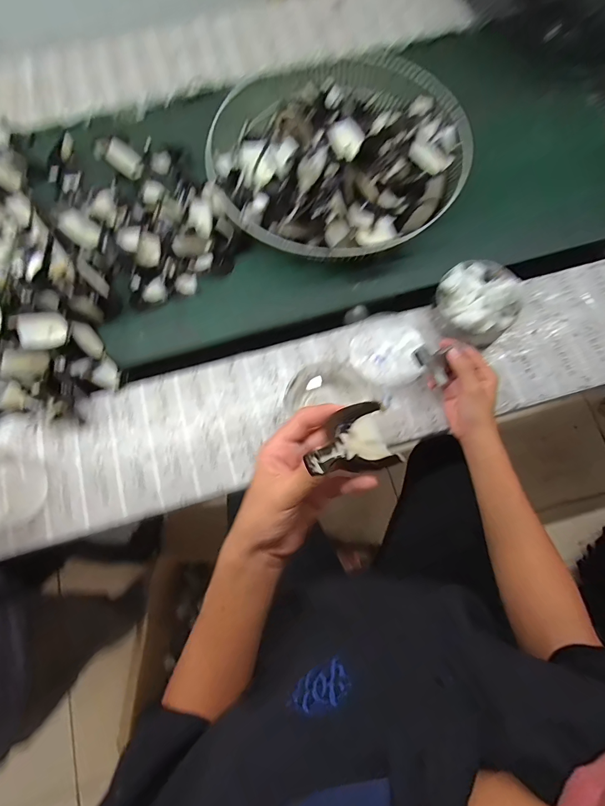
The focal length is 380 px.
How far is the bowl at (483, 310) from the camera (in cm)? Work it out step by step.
Opposite edges: (478, 260), (479, 349)
Physical size: about 13.3 cm
Size in the image = sqrt((479 - 478)^2 + (349 - 260)^2) = 89 px
Distance = focal length * physical size / size in the image = 380 * 13.3 / 89 = 56.8 cm
